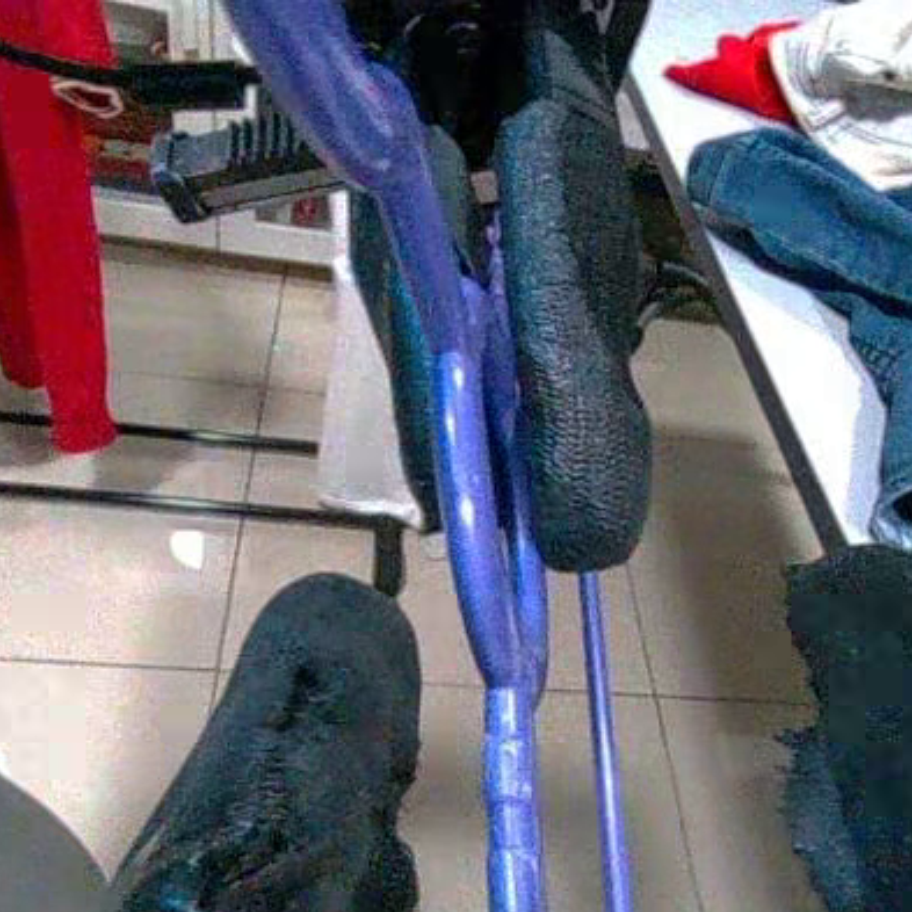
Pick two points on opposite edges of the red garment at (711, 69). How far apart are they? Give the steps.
Actual span ≈ 8.2 cm
Opposite edges: (669, 67), (774, 72)
Apparent span = √((774 - 669)² + (72 - 67)²) = 105 px
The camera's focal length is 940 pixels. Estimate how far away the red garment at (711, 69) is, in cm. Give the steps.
Distance from the camera = focal length · actual span / apparent span = 940 · 8.2 / 105 = 73.4 cm
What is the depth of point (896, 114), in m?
0.676
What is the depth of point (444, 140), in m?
0.137
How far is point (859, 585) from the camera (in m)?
0.092
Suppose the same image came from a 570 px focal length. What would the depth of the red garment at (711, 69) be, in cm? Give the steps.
Distance from the camera = focal length · actual span / apparent span = 570 · 8.2 / 105 = 44.5 cm
